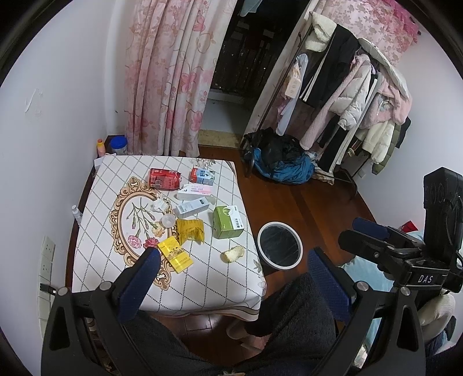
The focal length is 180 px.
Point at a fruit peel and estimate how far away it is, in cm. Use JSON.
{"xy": [233, 254], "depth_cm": 48.5}
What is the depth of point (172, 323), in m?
0.616
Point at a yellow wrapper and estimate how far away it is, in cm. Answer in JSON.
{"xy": [191, 230], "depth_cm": 46.1}
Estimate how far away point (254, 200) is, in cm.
126.5
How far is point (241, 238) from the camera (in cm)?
53.9
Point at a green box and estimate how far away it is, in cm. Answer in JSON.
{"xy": [228, 222], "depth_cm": 49.7}
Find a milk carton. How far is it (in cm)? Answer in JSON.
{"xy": [202, 176], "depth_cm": 61.4}
